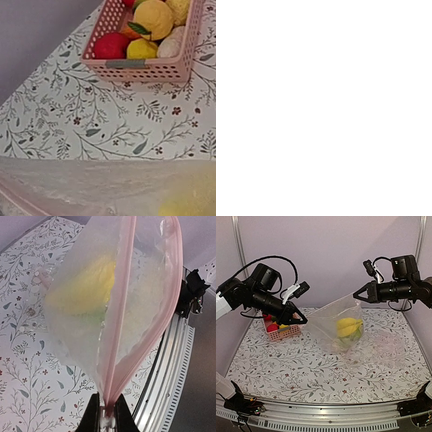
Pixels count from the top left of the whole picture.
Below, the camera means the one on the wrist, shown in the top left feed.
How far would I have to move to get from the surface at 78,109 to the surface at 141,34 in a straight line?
20.9 centimetres.
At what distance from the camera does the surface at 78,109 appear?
66.5 centimetres.
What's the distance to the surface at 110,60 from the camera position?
57.4 centimetres.
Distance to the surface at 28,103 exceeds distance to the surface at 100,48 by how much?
12.8 centimetres.
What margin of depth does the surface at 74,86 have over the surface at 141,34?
14.1 centimetres.
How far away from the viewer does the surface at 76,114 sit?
66.2 centimetres.
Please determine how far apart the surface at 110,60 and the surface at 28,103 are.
27.4 centimetres.
